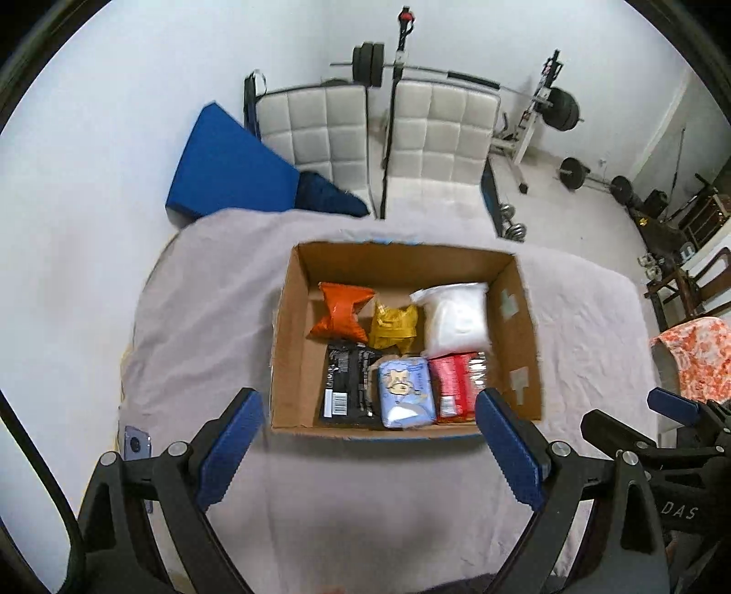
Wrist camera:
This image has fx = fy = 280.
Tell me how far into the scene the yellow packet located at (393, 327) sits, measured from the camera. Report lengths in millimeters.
Around 390 mm.
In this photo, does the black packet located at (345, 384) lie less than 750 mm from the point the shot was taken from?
yes
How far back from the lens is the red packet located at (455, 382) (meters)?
0.372 m from the camera.
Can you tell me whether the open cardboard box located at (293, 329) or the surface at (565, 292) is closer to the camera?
The open cardboard box located at (293, 329) is closer.
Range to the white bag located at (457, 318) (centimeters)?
Roughly 38.5 cm from the viewpoint.
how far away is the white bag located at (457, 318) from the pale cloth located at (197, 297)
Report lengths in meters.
Roughly 0.433 m in a straight line.
